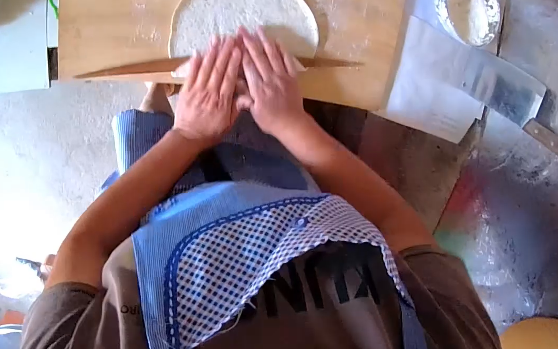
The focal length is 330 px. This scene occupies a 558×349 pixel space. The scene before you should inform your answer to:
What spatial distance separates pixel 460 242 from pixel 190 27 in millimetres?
752

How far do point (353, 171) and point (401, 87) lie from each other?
287 millimetres

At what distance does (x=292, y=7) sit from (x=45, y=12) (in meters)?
0.412

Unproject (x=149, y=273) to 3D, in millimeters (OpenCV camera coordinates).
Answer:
(-92, 71, 213)

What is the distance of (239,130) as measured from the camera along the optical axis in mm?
637

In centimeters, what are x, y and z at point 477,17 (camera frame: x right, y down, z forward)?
(41.4, -31.8, 51.0)

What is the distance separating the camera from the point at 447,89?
2.062 feet

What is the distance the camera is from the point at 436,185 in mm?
811

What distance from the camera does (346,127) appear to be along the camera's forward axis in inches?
52.75

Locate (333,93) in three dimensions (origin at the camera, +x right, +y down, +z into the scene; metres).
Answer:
(0.096, -0.138, 0.538)

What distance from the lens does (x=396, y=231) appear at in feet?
1.197

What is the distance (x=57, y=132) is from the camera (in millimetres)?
1146

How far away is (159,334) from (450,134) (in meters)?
0.726

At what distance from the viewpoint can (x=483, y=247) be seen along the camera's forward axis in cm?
63.2

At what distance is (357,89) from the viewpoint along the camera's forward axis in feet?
1.820

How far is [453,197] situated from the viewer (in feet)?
2.469

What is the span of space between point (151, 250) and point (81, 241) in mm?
130
